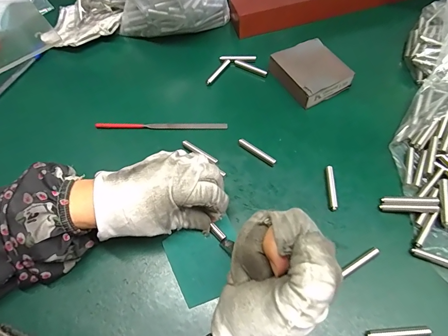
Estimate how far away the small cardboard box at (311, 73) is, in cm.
39.0
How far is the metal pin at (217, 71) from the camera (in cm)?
41.5
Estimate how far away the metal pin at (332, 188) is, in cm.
32.2
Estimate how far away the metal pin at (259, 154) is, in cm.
34.8
